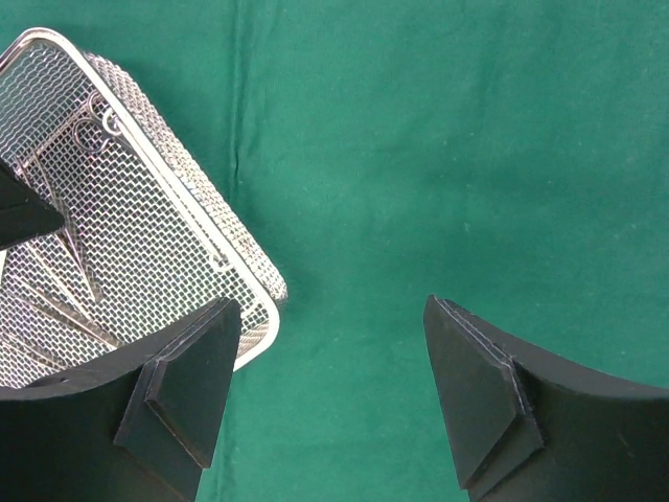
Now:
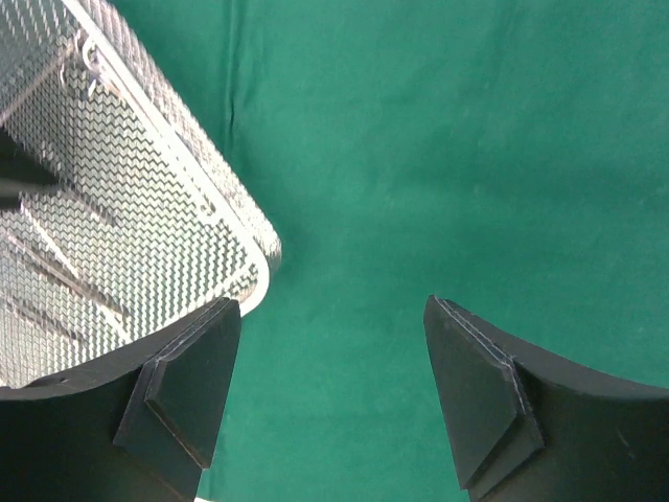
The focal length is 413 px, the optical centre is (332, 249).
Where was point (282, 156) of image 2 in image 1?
[285, 201]
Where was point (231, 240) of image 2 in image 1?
[239, 283]
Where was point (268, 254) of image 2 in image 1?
[274, 295]
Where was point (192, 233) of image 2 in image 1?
[201, 276]
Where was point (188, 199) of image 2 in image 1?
[197, 244]
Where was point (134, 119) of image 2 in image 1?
[144, 169]
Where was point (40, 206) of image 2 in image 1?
[52, 252]
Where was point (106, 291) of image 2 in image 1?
[117, 331]
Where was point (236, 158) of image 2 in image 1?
[241, 205]
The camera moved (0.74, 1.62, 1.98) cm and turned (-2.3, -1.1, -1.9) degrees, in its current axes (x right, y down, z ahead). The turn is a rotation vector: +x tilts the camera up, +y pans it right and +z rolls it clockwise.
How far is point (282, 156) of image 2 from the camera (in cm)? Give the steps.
Match in image 1: (285, 201)
Lens distortion: small
With the camera's turn undone = (285, 201) rotated by (2.3, 1.1, 1.9) degrees = (295, 183)
Disparity in y = 183 − 156 = 27 px
Pixels from centre = 183 − 249 = -66 px
Depth = (focal length × move down − pixels from centre × move ahead) / disparity = (413 × 1.62 − (-66) × 1.98) / 27 = (669.06 − (-130.68)) / 27 = 799.74 / 27 = 29.6 cm
